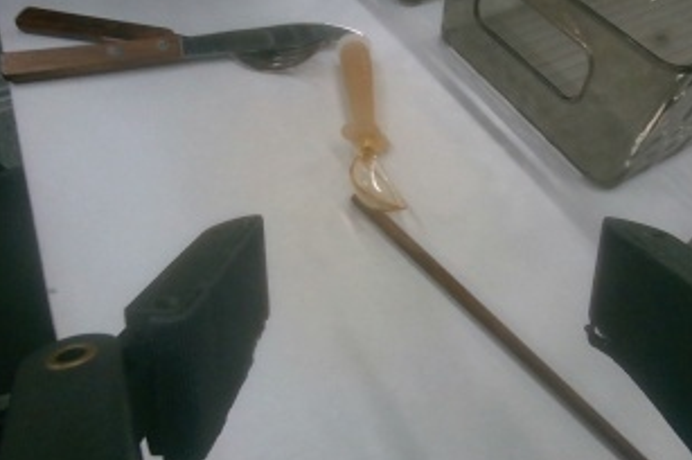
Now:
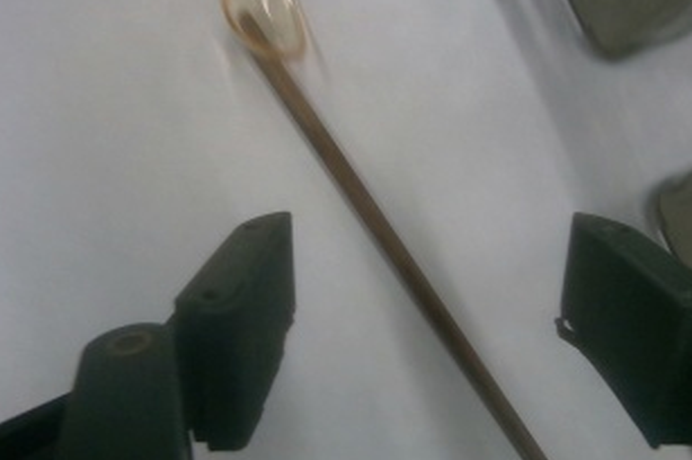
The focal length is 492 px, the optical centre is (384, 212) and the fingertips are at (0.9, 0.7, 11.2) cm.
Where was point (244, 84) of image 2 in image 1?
[364, 235]
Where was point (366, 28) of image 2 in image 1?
[439, 191]
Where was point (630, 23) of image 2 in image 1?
[611, 165]
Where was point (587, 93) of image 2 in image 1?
[599, 211]
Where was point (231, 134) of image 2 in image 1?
[360, 266]
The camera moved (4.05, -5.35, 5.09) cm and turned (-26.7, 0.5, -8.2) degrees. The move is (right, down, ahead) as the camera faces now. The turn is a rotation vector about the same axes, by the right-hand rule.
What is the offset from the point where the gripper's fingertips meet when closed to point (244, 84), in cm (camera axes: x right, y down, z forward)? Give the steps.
Match in image 1: (364, 235)
Lens distortion: small
Corrected for the turn = (364, 235) rotated by (26.7, -0.5, 8.2) degrees = (372, -10)
Parallax in x = 372 - 244 = 128 px
Pixels from centre = 372 - 384 = -12 px
Depth = (focal length × move right - pixels from centre × move ahead) / parallax = (492 × 4.05 - (-12) × 5.09) / 128 = (1992.6 - (-61.08)) / 128 = 2053.68 / 128 = 16.0 cm
Right of the camera = (x - centre x) × depth / focal length = (244 - 384) × 16.0 / 492 = -4.6 cm
Down from the camera = (y - centre y) × depth / focal length = (84 - 212) × 16.0 / 492 = -4.2 cm
Offset = (right, down, depth) - fingertips = (-4.6, -4.2, 16.0) - (0.9, 0.7, 11.2) = (-5.5, -4.9, 4.8) cm
Is that point where the fingertips would close? no
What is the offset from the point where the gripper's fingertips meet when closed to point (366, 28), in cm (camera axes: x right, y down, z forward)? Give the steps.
Match in image 1: (439, 191)
Lens distortion: small
Corrected for the turn = (439, 191) rotated by (26.7, -0.5, 8.2) degrees = (463, -52)
Parallax in x = 463 - 366 = 97 px
Pixels from centre = 463 - 384 = 79 px
Depth = (focal length × move right - pixels from centre × move ahead) / parallax = (492 × 4.05 - 79 × 5.09) / 97 = (1992.6 - 402.11) / 97 = 1590.49 / 97 = 16.4 cm
Right of the camera = (x - centre x) × depth / focal length = (366 - 384) × 16.4 / 492 = -0.6 cm
Down from the camera = (y - centre y) × depth / focal length = (28 - 212) × 16.4 / 492 = -6.1 cm
Offset = (right, down, depth) - fingertips = (-0.6, -6.1, 16.4) - (0.9, 0.7, 11.2) = (-1.5, -6.8, 5.2) cm
Is that point where the fingertips would close? no
